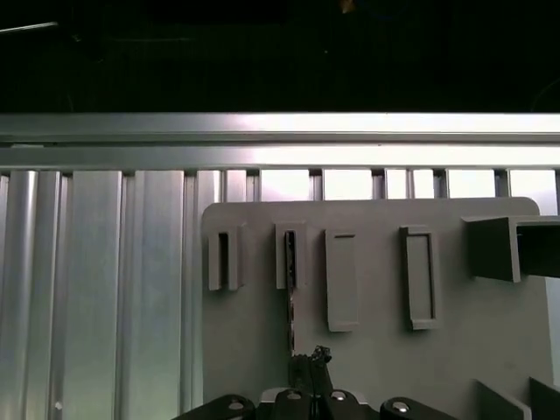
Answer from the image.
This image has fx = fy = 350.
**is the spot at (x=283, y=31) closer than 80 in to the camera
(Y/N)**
Y

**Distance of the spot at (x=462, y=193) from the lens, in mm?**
218 mm

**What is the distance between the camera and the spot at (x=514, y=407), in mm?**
171 mm

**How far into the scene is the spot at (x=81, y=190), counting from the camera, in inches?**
8.4 in

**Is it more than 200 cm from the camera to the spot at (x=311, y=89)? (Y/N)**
N

